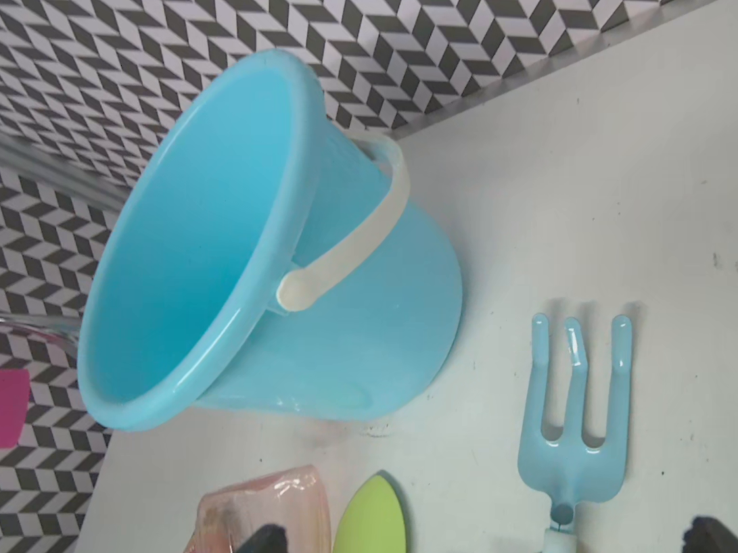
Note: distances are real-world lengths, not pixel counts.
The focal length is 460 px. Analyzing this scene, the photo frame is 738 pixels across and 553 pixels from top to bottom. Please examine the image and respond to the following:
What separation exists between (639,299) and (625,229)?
47 millimetres

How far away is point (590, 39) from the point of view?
362 mm

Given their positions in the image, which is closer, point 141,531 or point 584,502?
point 584,502

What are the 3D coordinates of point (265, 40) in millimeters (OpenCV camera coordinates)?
(-93, -209, 454)

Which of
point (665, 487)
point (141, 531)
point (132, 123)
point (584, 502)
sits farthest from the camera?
point (132, 123)

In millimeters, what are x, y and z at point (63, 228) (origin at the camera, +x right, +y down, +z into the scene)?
(-425, -65, 739)

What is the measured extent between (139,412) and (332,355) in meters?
0.094

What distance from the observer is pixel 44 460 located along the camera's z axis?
685mm

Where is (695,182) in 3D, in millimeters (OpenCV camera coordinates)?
(205, -55, 254)

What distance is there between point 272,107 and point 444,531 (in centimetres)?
28.2

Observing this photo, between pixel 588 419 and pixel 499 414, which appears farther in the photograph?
pixel 499 414

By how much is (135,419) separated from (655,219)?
1.002ft

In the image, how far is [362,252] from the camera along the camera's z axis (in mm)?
225

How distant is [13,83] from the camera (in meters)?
0.612

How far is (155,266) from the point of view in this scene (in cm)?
36.2

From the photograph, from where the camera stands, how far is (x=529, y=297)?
306 millimetres

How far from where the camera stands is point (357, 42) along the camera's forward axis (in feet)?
1.411

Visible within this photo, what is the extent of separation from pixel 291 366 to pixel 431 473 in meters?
0.131

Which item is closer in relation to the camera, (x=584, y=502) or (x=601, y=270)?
(x=584, y=502)

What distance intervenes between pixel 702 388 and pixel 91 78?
25.54 inches

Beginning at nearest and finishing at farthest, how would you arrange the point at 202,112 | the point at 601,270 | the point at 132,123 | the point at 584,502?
the point at 584,502
the point at 601,270
the point at 202,112
the point at 132,123

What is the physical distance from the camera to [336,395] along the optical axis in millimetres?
304

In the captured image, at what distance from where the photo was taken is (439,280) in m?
0.314
